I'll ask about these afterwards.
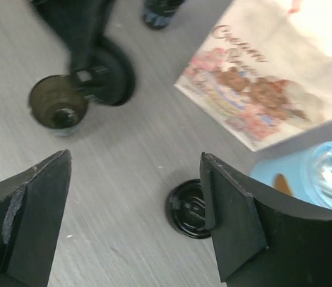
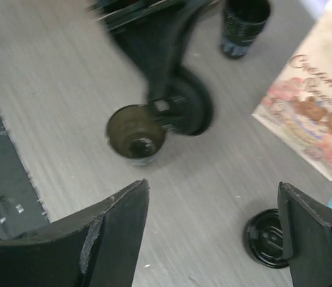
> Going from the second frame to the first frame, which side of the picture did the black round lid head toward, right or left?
left
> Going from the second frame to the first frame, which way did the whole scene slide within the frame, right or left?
left
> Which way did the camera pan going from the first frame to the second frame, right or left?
left
